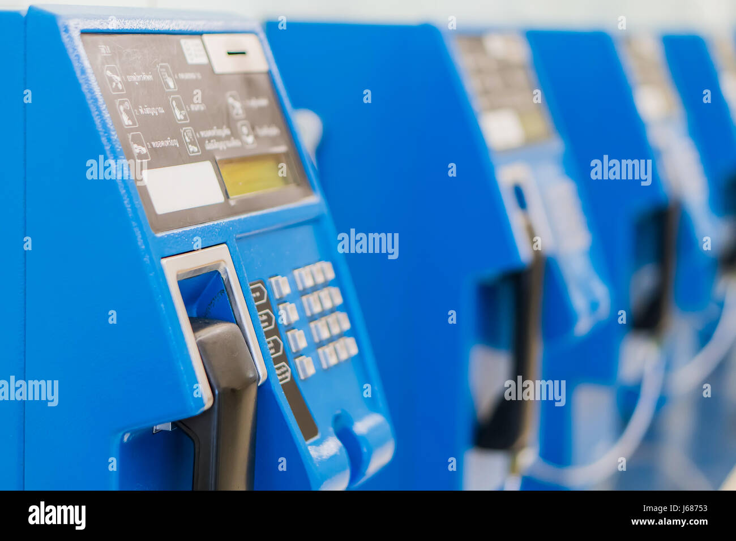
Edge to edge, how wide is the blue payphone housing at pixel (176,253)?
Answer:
approximately 21.5 cm
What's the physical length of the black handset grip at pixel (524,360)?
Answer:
approximately 22.4 cm
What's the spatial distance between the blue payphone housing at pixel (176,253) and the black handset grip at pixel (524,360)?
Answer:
approximately 54.9 cm
